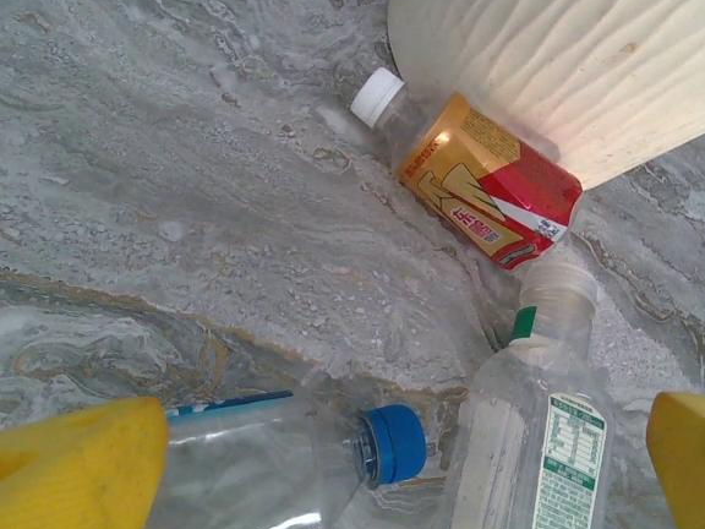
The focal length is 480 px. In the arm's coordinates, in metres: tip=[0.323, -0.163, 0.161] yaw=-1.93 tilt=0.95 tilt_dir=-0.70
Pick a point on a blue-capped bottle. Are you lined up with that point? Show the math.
Blue-capped bottle: pixel (288, 473)
Going straight down, the gripper lands at: (269, 441)
Error right in the picture ~ 0.010 m
Error up in the picture ~ -0.013 m
Picture right, in the arm's axes = (cos(yaw), sin(yaw)) = (cos(-1.93), sin(-1.93)) = (-0.352, -0.936)
Picture up, in the arm's axes = (-sin(yaw), cos(yaw)) = (0.936, -0.352)
Move = error right * picture right + error up * picture up = 0.010 * (-0.352, -0.936) + (-0.013) * (0.936, -0.352) = (-0.016, -0.005) m
New position = tip + move = (0.323, -0.163) + (-0.016, -0.005) = (0.307, -0.168) m
Length of the move = sqrt((-0.016)**2 + (-0.005)**2) = 0.017 m
Lined up (within 0.02 m)? 0.017 < 0.02, so yes
